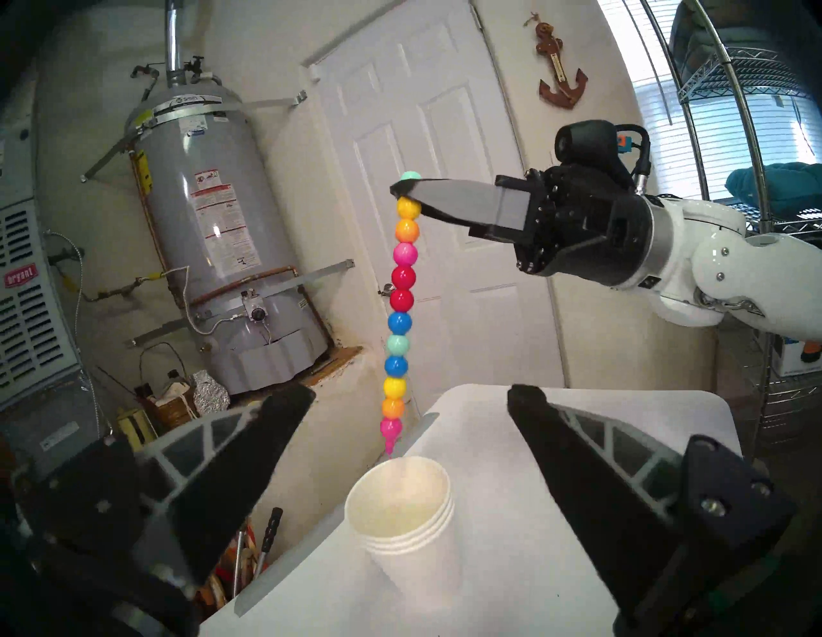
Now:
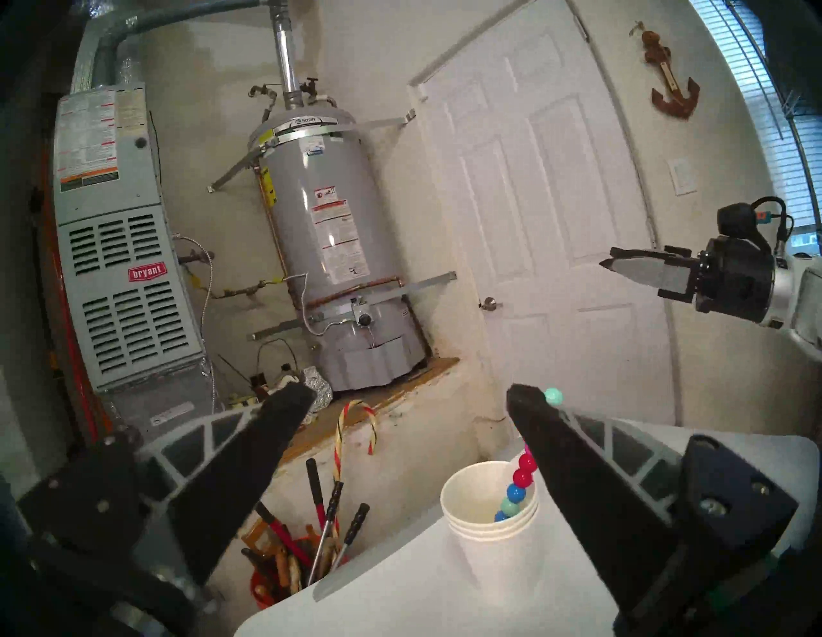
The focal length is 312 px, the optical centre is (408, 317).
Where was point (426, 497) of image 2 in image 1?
[340, 492]
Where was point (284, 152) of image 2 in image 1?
[162, 133]
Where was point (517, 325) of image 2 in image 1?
[415, 309]
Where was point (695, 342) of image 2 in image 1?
[576, 314]
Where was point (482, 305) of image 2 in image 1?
[381, 291]
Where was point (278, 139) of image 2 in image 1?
[156, 119]
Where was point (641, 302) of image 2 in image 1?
[525, 281]
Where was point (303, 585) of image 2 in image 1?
[228, 600]
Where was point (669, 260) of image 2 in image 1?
moved
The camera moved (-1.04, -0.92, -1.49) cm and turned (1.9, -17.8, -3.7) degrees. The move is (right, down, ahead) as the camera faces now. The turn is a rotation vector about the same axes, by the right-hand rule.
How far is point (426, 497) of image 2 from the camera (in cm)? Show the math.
Match in image 1: (340, 492)
Lens distortion: small
Corrected for the turn = (340, 492) rotated by (-1.9, 17.8, 3.7) degrees = (426, 500)
Disparity in y = 500 − 497 = 3 px, too small to triangulate
Estimated depth ≈ 147.5 cm
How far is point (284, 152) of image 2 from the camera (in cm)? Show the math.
Match in image 1: (162, 133)
Lens distortion: too large to triangulate
Estimated depth ≈ 142.4 cm
